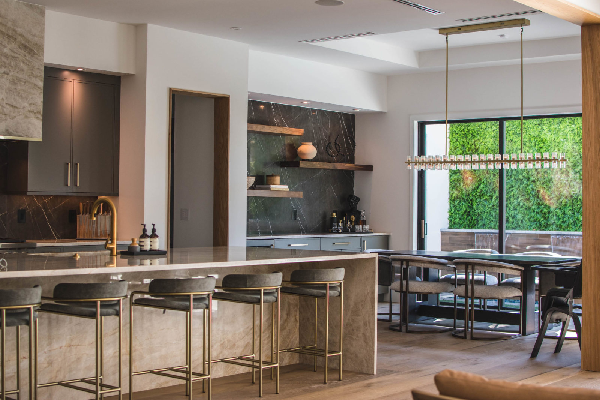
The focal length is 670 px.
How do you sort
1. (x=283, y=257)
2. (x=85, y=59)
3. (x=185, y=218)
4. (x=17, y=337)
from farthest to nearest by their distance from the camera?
1. (x=185, y=218)
2. (x=85, y=59)
3. (x=283, y=257)
4. (x=17, y=337)

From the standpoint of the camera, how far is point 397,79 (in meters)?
8.77

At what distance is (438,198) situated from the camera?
28.2 feet

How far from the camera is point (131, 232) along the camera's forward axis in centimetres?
620

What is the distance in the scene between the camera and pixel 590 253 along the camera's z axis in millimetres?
5016

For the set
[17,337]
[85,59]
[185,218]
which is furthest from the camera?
[185,218]

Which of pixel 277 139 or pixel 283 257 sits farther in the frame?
pixel 277 139

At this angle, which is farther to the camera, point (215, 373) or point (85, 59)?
point (85, 59)

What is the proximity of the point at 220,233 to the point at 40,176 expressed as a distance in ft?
6.04

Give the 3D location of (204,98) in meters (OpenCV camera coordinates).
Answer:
(-1.02, -1.09, 7.12)

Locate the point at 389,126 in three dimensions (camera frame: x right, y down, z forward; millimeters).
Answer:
(1184, -977, 8867)

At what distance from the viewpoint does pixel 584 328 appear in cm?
505

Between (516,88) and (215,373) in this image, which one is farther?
(516,88)

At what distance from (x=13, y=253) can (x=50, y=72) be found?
2.19 meters

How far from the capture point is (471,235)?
8.35m

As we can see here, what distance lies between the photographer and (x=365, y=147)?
9.12 m

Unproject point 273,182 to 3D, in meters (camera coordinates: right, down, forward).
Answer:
(-0.31, -0.21, 7.77)

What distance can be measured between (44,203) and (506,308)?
5.24 metres

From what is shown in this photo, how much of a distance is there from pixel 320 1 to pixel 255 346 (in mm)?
2787

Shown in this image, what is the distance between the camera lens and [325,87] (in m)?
8.12

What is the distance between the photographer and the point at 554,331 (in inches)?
264

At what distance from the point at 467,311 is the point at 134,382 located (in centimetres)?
347

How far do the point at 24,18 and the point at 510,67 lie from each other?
5319mm
